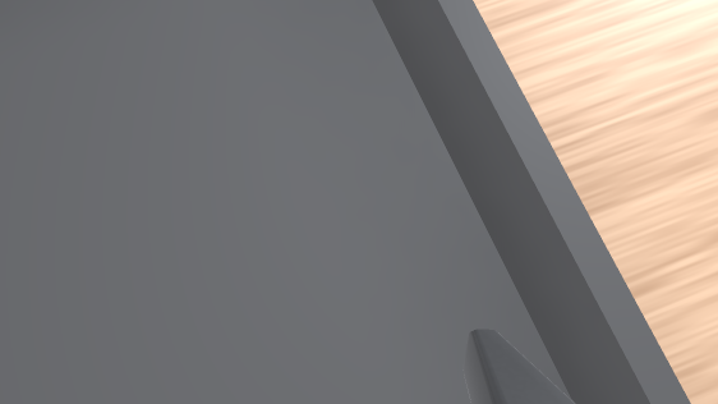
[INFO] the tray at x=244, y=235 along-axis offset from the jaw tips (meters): 0.067
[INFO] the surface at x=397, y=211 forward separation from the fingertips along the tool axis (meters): 0.073
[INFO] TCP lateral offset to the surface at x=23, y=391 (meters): left 0.050
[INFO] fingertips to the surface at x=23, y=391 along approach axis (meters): 0.041
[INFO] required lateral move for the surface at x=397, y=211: right
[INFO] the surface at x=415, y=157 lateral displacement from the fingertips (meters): right 0.040
